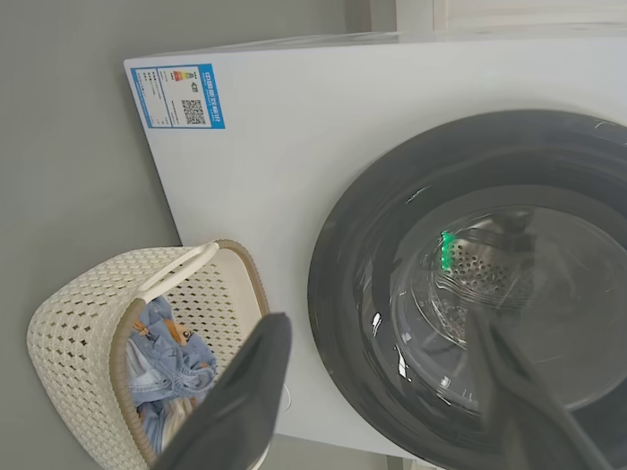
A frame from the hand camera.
The direct distance between the door @ column 355, row 288 and the spot at column 607, row 356 works out to 0.305 meters.
The spot at column 401, row 369 lies at roughly 0.552 meters from the camera.
The z-distance from the camera to the door @ column 355, row 288 is 0.504 meters.
The nearer to the camera, of the spot at column 303, row 135 and the spot at column 119, row 250, is the spot at column 303, row 135.
